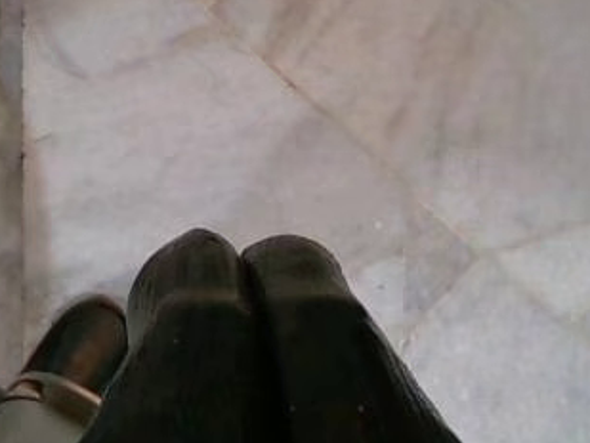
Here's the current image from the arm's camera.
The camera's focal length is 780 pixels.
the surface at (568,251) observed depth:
0.70 m.
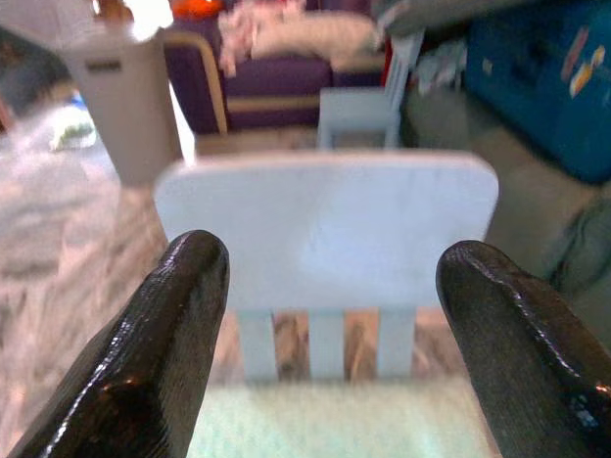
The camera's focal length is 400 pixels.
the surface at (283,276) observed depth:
0.47 m.
